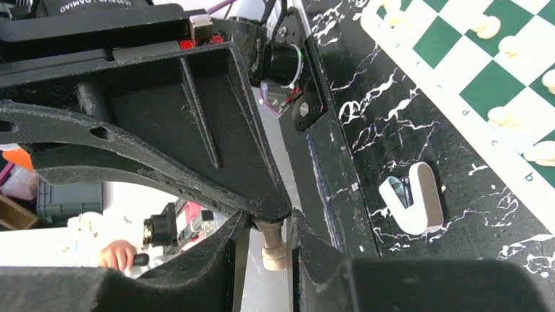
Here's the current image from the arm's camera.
Right now, the board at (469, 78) is 0.234 m from the gripper tips.
